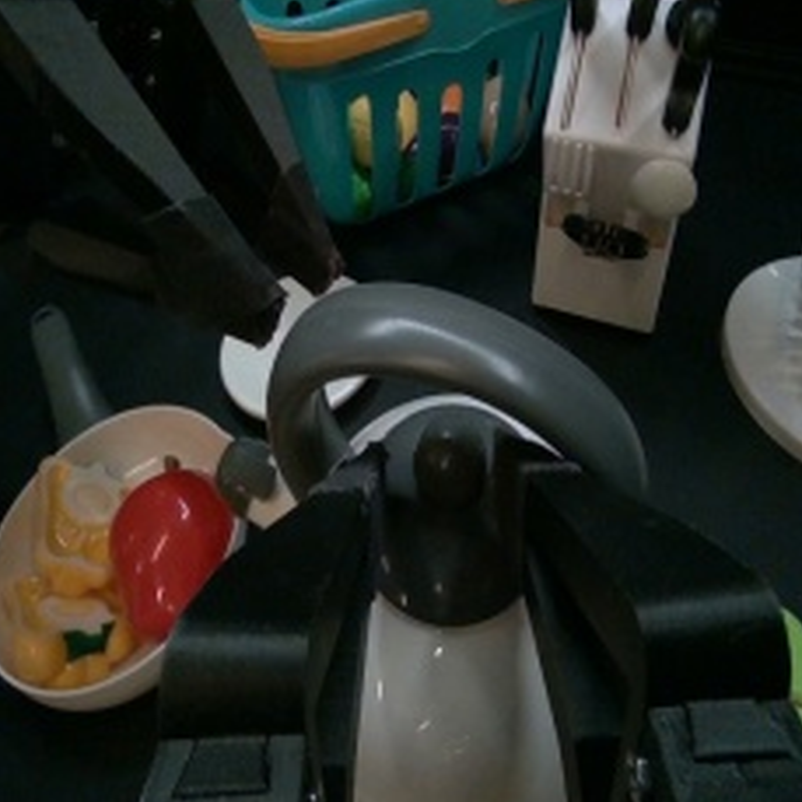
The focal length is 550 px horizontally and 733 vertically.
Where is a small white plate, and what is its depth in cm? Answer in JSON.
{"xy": [246, 369], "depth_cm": 34.6}
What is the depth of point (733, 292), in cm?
35.4
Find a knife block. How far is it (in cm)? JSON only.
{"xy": [614, 197], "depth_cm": 28.0}
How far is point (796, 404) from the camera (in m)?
0.29
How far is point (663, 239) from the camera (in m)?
0.30
